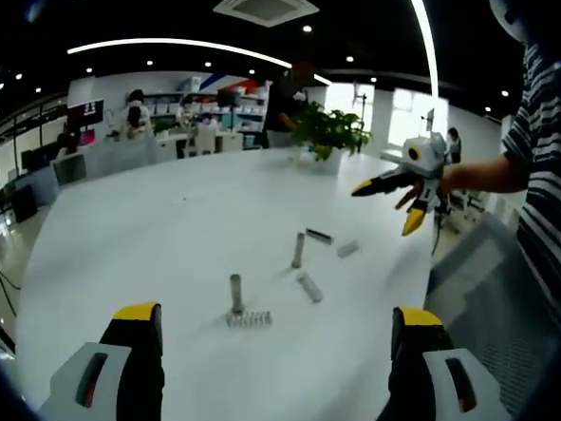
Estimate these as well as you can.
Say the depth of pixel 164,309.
0.202m
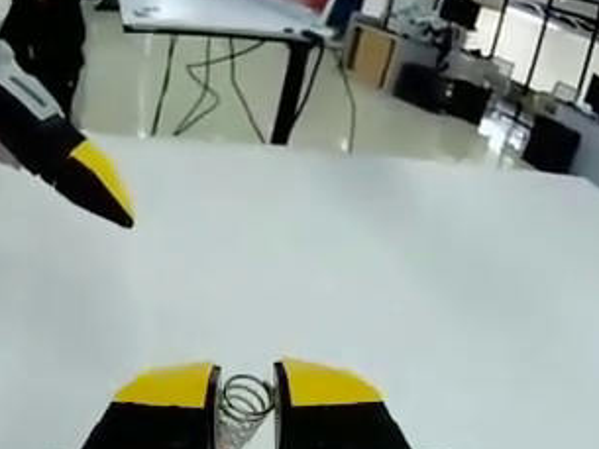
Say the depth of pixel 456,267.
0.376m
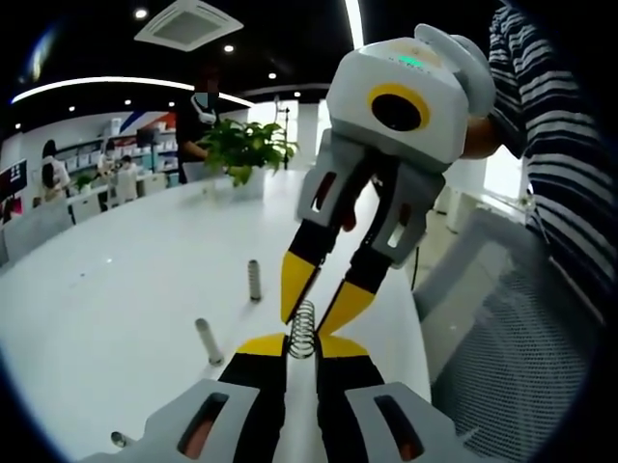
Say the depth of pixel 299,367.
0.169m
